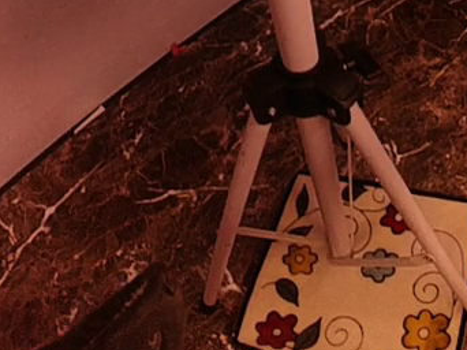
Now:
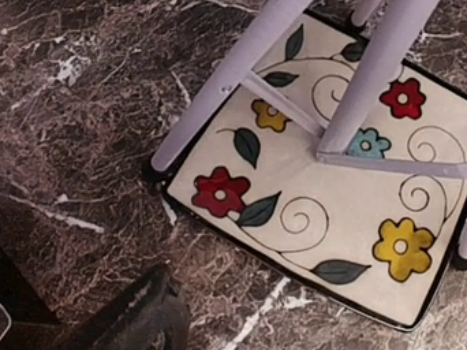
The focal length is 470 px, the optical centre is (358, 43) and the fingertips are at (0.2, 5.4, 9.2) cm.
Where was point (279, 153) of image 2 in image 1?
[313, 290]
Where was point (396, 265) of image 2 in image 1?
[424, 348]
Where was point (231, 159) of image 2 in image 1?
[278, 304]
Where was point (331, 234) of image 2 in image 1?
[366, 338]
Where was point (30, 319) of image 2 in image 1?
out of view
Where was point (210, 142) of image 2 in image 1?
[260, 296]
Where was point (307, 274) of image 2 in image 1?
out of view
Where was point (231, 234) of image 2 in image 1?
out of view
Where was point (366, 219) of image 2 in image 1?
[391, 320]
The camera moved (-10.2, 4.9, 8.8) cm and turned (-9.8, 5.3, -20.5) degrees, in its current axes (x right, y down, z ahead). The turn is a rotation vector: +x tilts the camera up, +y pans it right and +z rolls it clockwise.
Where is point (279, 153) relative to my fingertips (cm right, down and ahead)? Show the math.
In image 1: (313, 290)
Lens distortion: too large to triangulate
Depth ≈ 34.9 cm
Right of the camera ≈ -6.1 cm
Down from the camera ≈ 8.5 cm
Offset = (right, down, depth) - fingertips = (-6.1, 8.5, 34.9) - (0.2, 5.4, 9.2) = (-6.3, 3.1, 25.7) cm
Between the fingers? no
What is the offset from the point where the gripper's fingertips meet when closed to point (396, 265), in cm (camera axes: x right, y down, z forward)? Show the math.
In image 1: (424, 348)
Lens distortion: too large to triangulate
Depth ≈ 31.9 cm
Right of the camera ≈ 2.8 cm
Down from the camera ≈ 16.4 cm
Offset = (right, down, depth) - fingertips = (2.8, 16.4, 31.9) - (0.2, 5.4, 9.2) = (2.6, 11.0, 22.7) cm
Between the fingers? no
